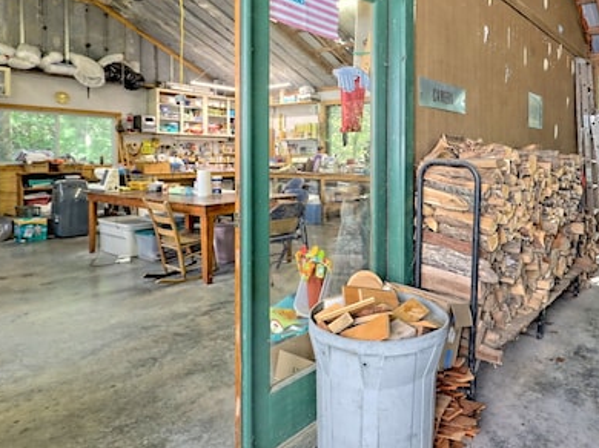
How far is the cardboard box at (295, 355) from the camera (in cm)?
216.4
